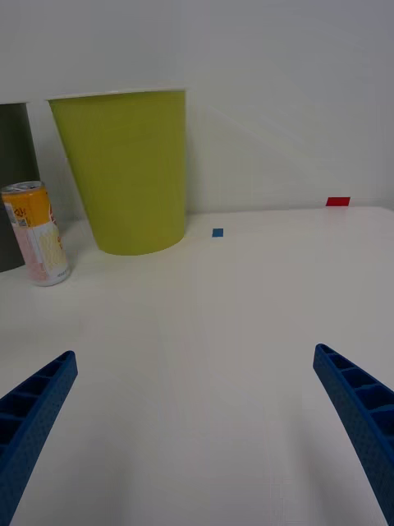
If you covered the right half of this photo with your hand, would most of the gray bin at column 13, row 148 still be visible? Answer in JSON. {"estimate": "yes"}
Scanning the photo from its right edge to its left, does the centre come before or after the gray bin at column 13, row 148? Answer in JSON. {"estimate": "before"}
